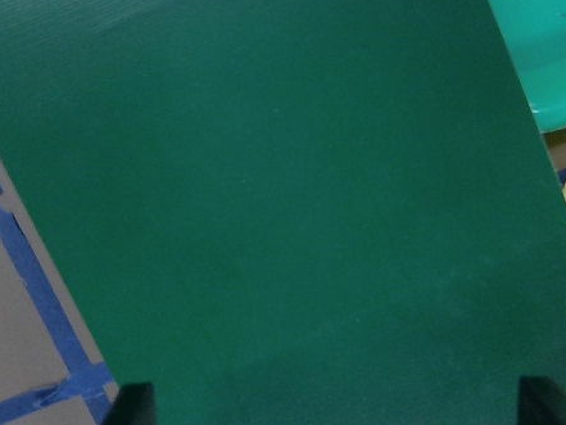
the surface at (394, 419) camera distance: 194 millimetres.
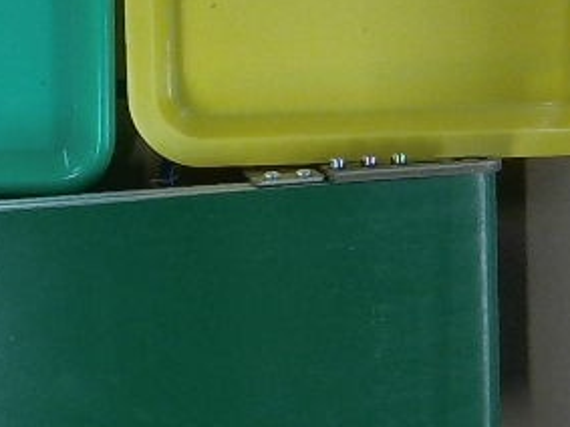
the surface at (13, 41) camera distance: 468 millimetres.
